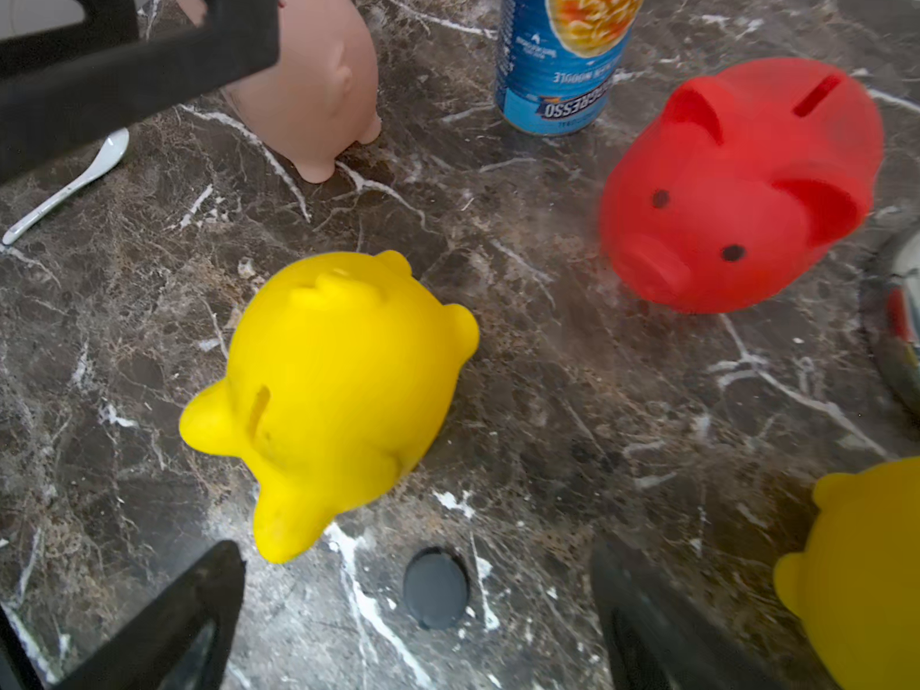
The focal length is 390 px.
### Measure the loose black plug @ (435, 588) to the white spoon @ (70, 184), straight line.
Roughly 39.3 cm.

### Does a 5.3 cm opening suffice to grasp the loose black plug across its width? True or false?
True.

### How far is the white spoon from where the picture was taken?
Roughly 31.7 cm.

